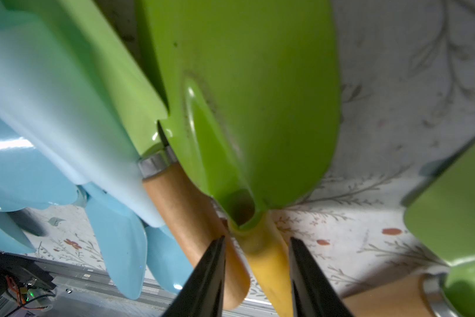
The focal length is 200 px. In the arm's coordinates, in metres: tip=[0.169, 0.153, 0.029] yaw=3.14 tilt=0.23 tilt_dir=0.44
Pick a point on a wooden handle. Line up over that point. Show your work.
Wooden handle: at (187, 208)
Spot straight below the gripper: (268, 211)
Error right in the picture ≈ -0.031 m
Error up in the picture ≈ 0.024 m
Picture right, in the arm's axes = (cos(yaw), sin(yaw)) = (cos(3.14), sin(3.14)) = (-1.000, 0.002)
Picture up, in the arm's axes = (-sin(yaw), cos(yaw)) = (-0.002, -1.000)
Move = error right × picture right + error up × picture up = -0.031 × (-1.000, 0.002) + 0.024 × (-0.002, -1.000) = (0.031, -0.024) m
New position = tip + move = (0.169, 0.153) + (0.031, -0.024) = (0.200, 0.129) m
Distance to move = √(0.031² + (-0.024)²) = 0.039 m
Already lined up (within 0.02 m)? 0.039 ≥ 0.02, so no
